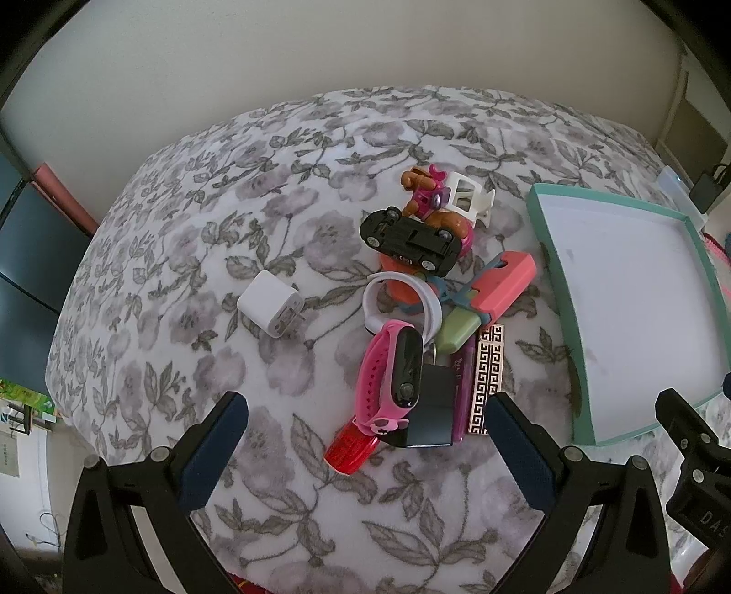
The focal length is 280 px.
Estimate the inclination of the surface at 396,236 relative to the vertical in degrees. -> 88
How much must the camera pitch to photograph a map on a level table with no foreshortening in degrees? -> 28
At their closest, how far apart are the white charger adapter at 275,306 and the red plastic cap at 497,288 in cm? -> 13.0
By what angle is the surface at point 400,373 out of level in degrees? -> 23
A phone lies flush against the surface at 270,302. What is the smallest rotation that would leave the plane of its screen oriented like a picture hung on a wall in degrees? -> 87
